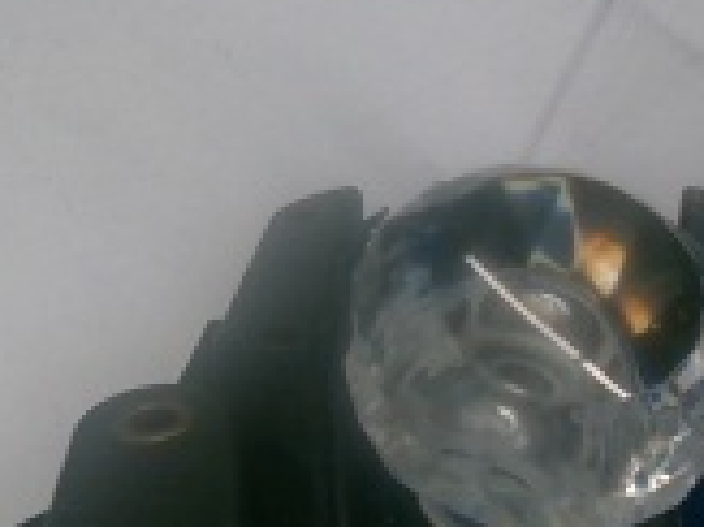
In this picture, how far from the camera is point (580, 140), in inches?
It's about 7.5 inches away.

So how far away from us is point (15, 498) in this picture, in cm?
That's 14.9 centimetres.

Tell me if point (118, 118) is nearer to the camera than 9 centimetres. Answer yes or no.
no

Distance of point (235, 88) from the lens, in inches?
Looks like 7.8 inches.

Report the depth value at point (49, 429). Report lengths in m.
0.156 metres.

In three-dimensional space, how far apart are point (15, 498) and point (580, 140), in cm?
My estimate is 12.4 centimetres.

